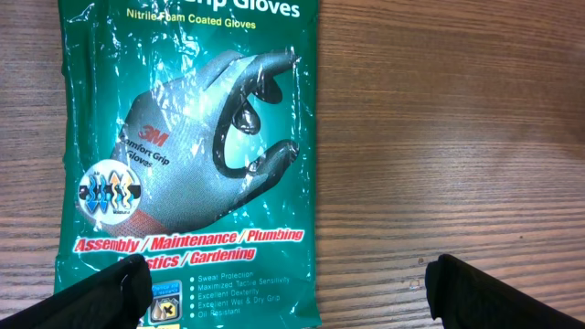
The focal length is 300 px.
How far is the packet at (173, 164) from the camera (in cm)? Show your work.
Real span ≈ 12.9 cm
Opposite edges: (65, 164), (314, 164)
Span in pixels = 314 - 65 = 249 px
Depth = focal length × real span / span in pixels = 300 × 12.9 / 249 = 15.5 cm
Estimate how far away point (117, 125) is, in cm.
14.6
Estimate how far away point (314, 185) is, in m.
0.181
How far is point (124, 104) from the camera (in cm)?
14.6
